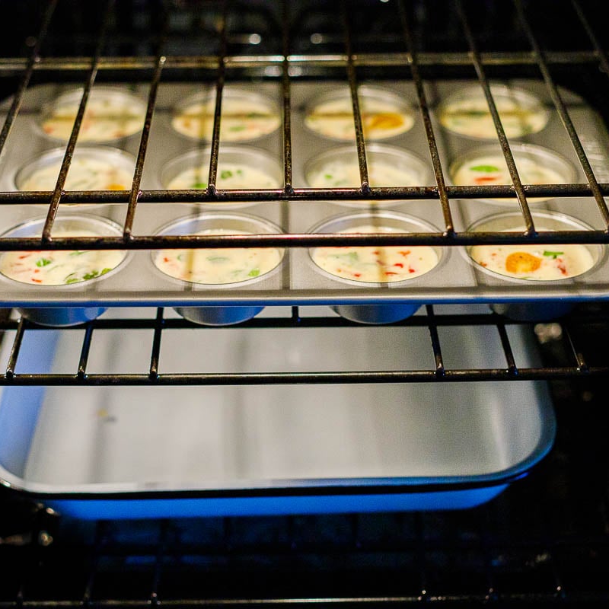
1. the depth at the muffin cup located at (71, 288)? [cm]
46.3 cm
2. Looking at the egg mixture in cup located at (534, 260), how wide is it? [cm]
6.8 cm
